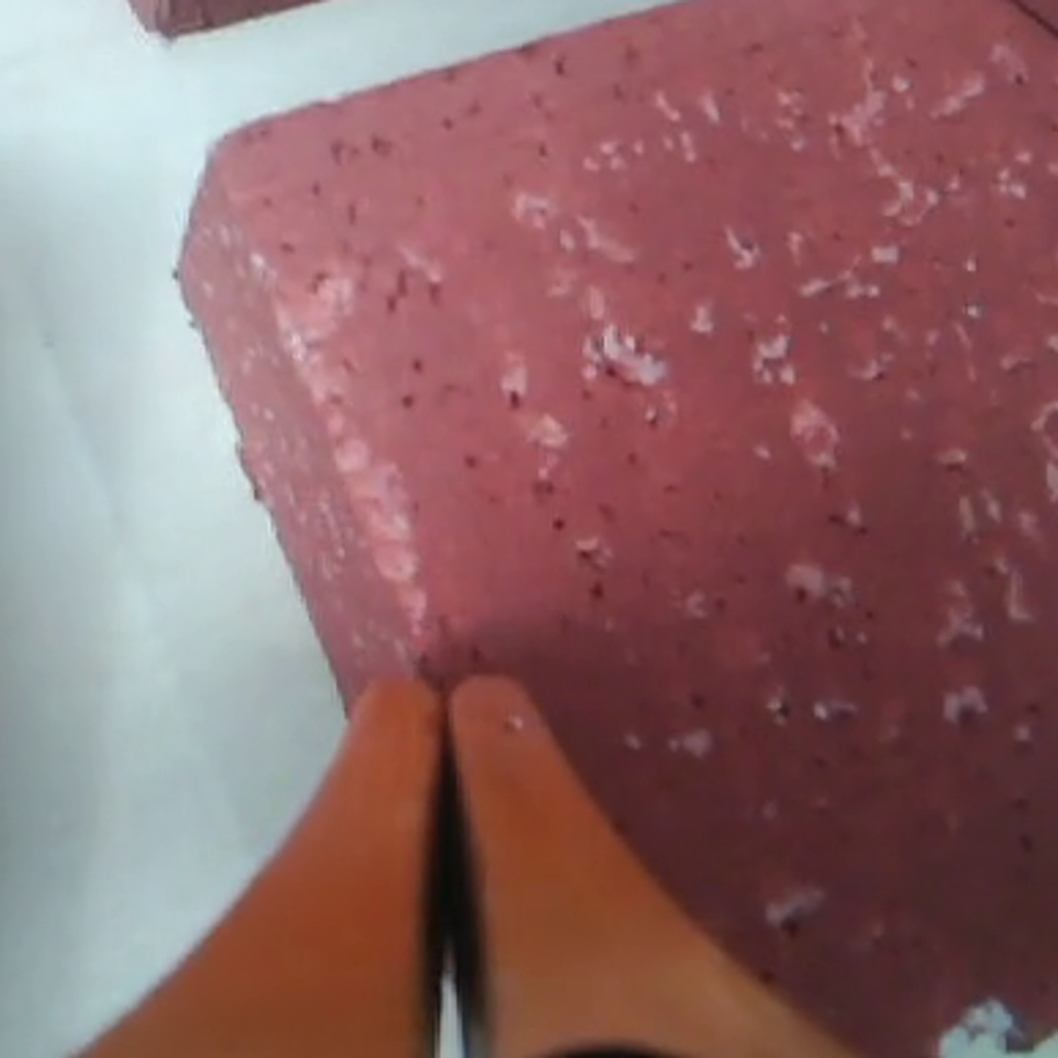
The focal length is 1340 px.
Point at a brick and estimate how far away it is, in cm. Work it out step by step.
Pixel: (772, 367)
Opposite edges: (683, 4), (976, 1004)
Apparent span = sqrt((976 - 683)^2 + (1004 - 4)^2) = 1042 px
Real span ≈ 10.8 cm
Depth = focal length * real span / apparent span = 1340 * 10.8 / 1042 = 13.9 cm
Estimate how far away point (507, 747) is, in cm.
10.1
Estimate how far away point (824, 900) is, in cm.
13.1
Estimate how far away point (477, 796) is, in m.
0.094
